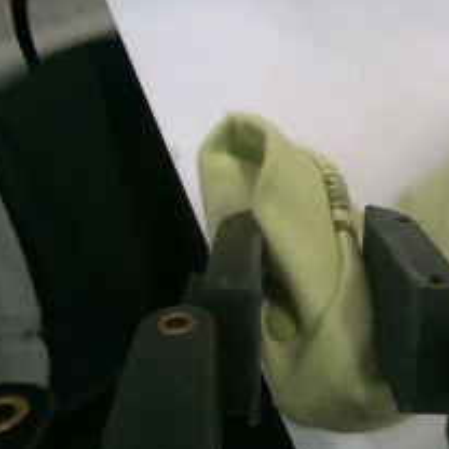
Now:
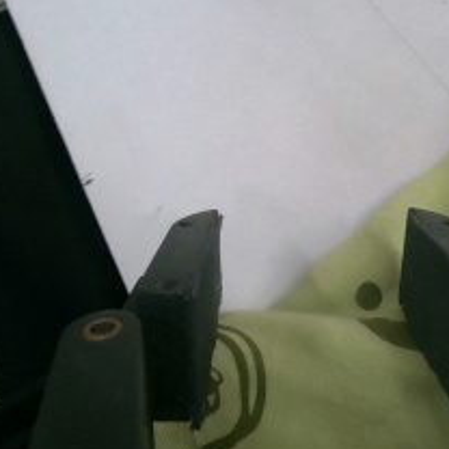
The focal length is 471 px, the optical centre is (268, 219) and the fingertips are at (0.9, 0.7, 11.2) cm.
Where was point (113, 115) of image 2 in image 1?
[198, 110]
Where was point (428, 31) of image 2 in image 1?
[448, 64]
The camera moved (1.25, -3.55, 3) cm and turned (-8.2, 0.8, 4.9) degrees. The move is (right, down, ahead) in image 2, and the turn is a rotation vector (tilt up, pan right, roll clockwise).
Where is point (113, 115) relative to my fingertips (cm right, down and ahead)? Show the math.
In image 1: (198, 110)
Lens distortion: small
With the camera's turn undone = (198, 110) rotated by (8.2, -0.8, -4.9) degrees = (176, 43)
Shift in y = 43 - 115 = -72 px
Pixels from centre = 43 - 219 = -176 px
Depth = (focal length * move down - pixels from centre * move ahead) / shift = (471 * (-3.55) - (-176) * 3) / (-72) = (-1672.05 - (-528)) / (-72) = -1144.05 / (-72) = 15.9 cm
Right of the camera = (x - centre x) * depth / focal length = (113 - 268) * 15.9 / 471 = -5.2 cm
Down from the camera = (y - centre y) * depth / focal length = (115 - 219) * 15.9 / 471 = -3.5 cm
From the fingertips = (right, down, depth) - fingertips = (-5.2, -3.5, 15.9) - (0.9, 0.7, 11.2) = (-6.1, -4.2, 4.7) cm
Between the fingers? no
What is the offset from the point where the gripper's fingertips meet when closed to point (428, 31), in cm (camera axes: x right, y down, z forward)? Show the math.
In image 1: (448, 64)
Lens distortion: small
With the camera's turn undone = (448, 64) rotated by (8.2, -0.8, -4.9) degrees = (434, -30)
Shift in y = -30 - 31 = -61 px
Pixels from centre = -30 - 219 = -249 px
Depth = (focal length * move down - pixels from centre * move ahead) / shift = (471 * (-3.55) - (-249) * 3) / (-61) = (-1672.05 - (-747)) / (-61) = -925.05 / (-61) = 15.2 cm
Right of the camera = (x - centre x) * depth / focal length = (428 - 268) * 15.2 / 471 = 5.2 cm
Down from the camera = (y - centre y) * depth / focal length = (31 - 219) * 15.2 / 471 = -6.1 cm
From the fingertips = (right, down, depth) - fingertips = (5.2, -6.1, 15.2) - (0.9, 0.7, 11.2) = (4.3, -6.8, 4.0) cm
Between the fingers? no
